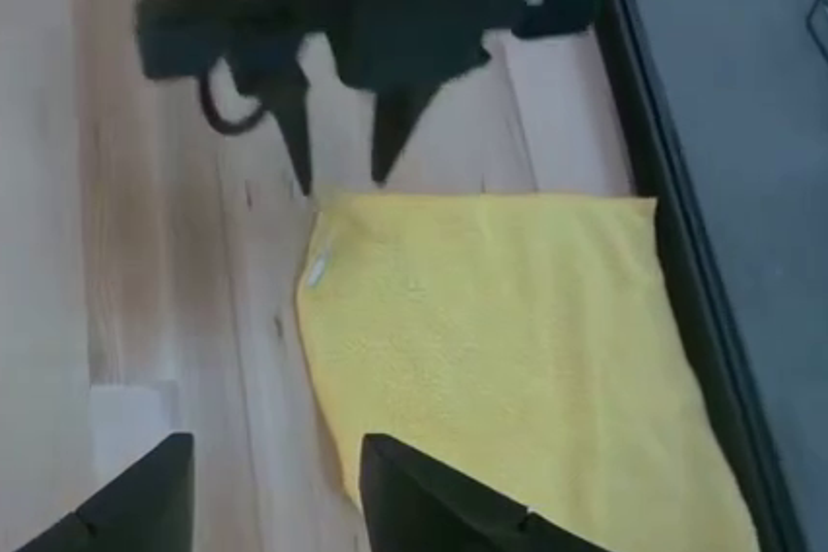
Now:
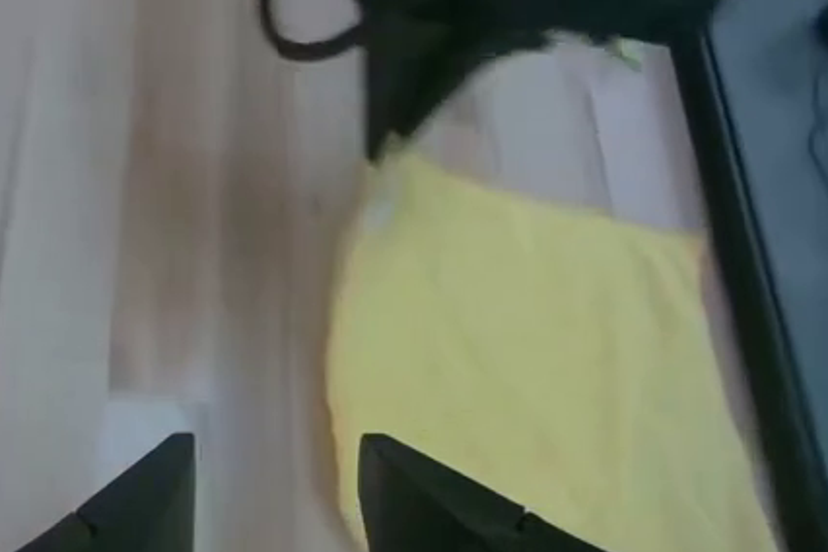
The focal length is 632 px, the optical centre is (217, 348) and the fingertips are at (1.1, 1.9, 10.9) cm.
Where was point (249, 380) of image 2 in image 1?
[211, 367]
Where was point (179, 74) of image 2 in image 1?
[119, 109]
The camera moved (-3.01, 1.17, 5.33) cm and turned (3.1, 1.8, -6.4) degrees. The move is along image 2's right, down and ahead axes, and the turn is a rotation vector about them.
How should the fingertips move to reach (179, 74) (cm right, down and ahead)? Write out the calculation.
Match in image 1: (119, 109)
Lens distortion: small
Without the rotation = (119, 109) rotated by (-3.1, -1.8, 6.4) degrees = (126, 136)
Disparity in y = 136 - 74 = 62 px
Pixels from centre = 136 - 348 = -212 px
Depth = (focal length · move down - pixels from centre · move ahead) / disparity = (632 · 1.17 - (-212) · 5.33) / 62 = (739.44 - (-1129.96)) / 62 = 1869.4 / 62 = 30.2 cm
Right of the camera = (x - centre x) · depth / focal length = (179 - 217) · 30.2 / 632 = -1.8 cm
Down from the camera = (y - centre y) · depth / focal length = (74 - 348) · 30.2 / 632 = -13.1 cm
From the fingertips = (right, down, depth) - fingertips = (-1.8, -13.1, 30.2) - (1.1, 1.9, 10.9) = (-2.9, -15.0, 19.3) cm
Between the fingers? no
